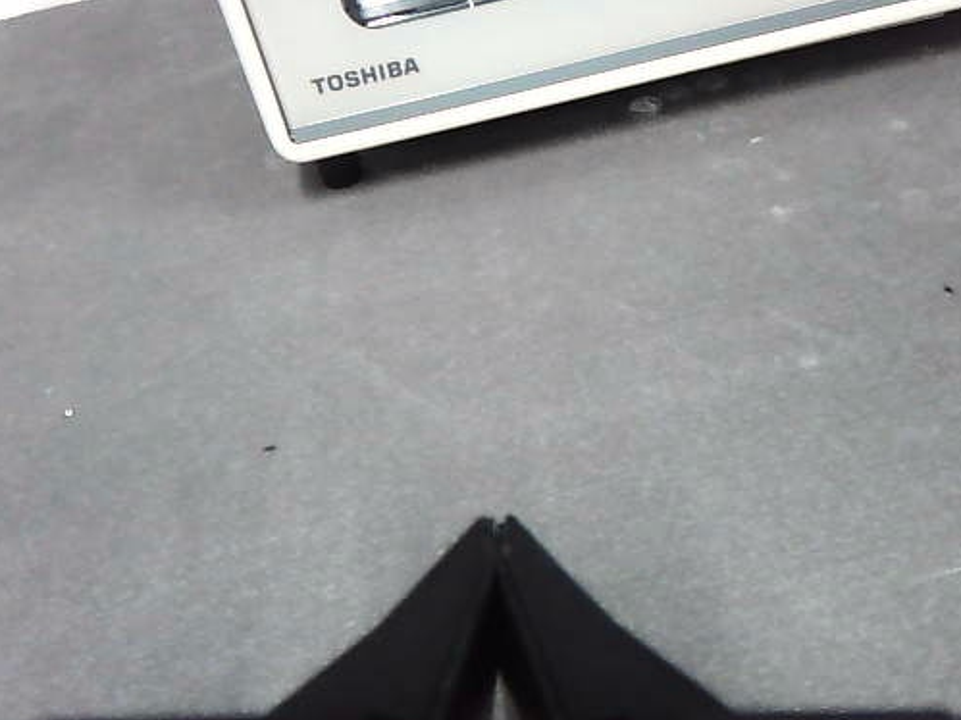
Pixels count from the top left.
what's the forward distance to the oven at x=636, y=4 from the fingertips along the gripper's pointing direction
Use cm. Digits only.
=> 26.9
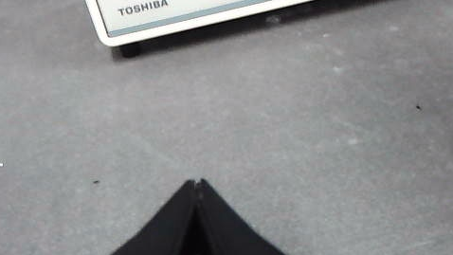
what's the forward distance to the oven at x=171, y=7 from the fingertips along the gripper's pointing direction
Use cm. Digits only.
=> 27.2
